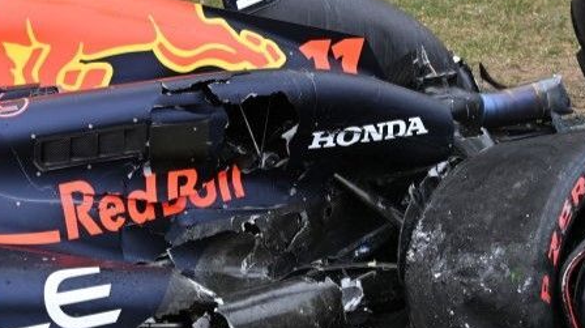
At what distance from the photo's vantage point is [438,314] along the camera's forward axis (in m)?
3.11

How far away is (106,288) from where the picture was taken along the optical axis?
2.91 m

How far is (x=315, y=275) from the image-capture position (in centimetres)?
334

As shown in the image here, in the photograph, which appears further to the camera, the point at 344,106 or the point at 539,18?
the point at 539,18

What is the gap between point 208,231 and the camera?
3.20 meters

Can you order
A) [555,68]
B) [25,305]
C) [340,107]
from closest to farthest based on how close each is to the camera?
[25,305] < [340,107] < [555,68]

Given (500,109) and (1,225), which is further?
(500,109)

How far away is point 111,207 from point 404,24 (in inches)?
48.2

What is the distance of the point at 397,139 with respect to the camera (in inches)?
136

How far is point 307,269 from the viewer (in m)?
3.36

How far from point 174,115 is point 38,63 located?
0.45 metres

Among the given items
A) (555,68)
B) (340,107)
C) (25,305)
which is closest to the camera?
(25,305)

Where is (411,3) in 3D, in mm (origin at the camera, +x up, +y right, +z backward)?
(1094, 810, -8516)

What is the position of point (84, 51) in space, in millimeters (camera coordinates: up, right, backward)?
(304, -564, -3329)

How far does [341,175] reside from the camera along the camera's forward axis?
3.43 m

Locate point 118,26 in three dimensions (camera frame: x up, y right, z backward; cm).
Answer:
(38, -48, -338)

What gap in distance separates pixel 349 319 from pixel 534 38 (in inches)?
170

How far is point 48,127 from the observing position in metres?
2.99

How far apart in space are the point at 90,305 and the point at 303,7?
1.28 meters

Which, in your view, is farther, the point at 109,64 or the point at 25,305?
the point at 109,64

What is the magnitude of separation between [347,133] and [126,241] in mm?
679

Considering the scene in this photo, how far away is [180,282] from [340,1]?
1165mm

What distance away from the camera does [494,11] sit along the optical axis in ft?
26.7
